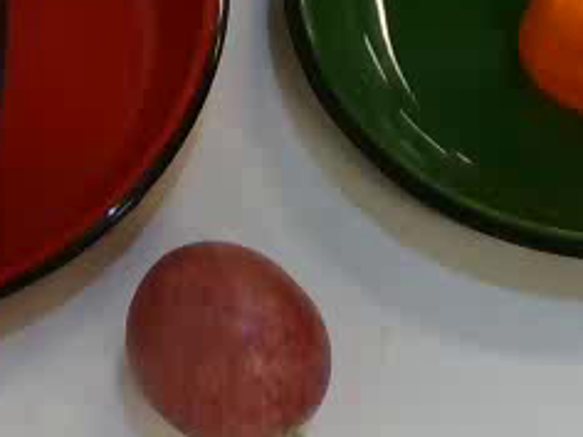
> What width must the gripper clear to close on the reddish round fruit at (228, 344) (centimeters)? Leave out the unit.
6.5
